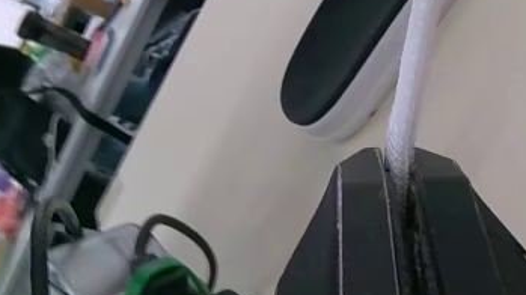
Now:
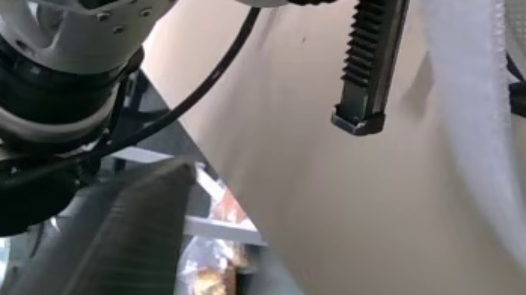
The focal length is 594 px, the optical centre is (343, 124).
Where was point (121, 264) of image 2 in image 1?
on the gripper
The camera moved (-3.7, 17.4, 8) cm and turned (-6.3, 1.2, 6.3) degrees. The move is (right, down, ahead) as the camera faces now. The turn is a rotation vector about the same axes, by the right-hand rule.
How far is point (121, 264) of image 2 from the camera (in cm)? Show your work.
Same point in image 1: it moves with the camera, so can't triangulate
Estimated depth ≈ 7.2 cm
